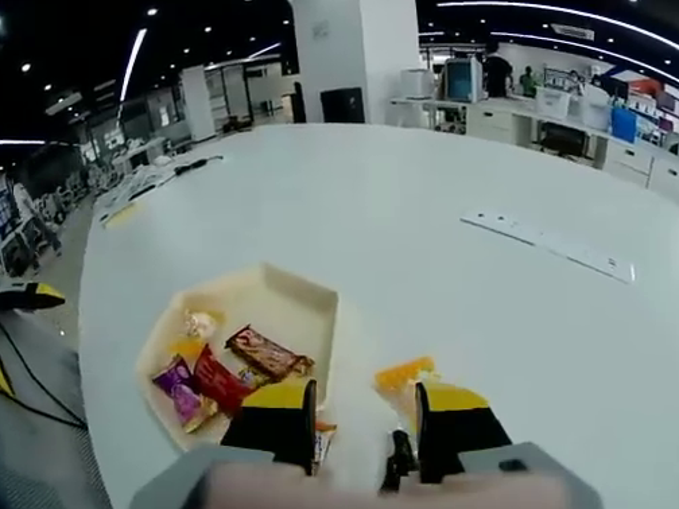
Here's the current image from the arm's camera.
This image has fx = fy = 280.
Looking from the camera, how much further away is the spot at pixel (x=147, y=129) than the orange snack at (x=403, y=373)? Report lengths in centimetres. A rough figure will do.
The spot at pixel (x=147, y=129) sits 464 centimeters further back.
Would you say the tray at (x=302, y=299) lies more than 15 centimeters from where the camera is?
yep
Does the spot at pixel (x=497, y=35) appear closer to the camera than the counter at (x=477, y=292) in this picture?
nope
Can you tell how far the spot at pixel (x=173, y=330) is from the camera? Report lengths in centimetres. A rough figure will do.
That's 26 centimeters.
